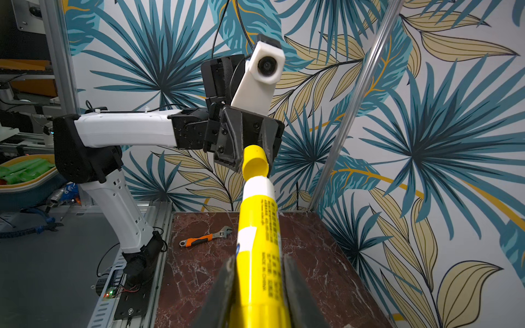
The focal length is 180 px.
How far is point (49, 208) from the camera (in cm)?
64.5
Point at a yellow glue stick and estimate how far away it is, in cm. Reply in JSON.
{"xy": [259, 310], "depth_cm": 6.4}
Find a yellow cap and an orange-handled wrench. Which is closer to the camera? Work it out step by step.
Yellow cap: pixel (256, 167), depth ≈ 16.1 cm
Orange-handled wrench: pixel (225, 231), depth ≈ 74.5 cm
Comparison: 16.1 < 74.5
Closer: yellow cap
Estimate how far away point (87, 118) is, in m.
0.319
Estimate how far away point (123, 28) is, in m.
0.519
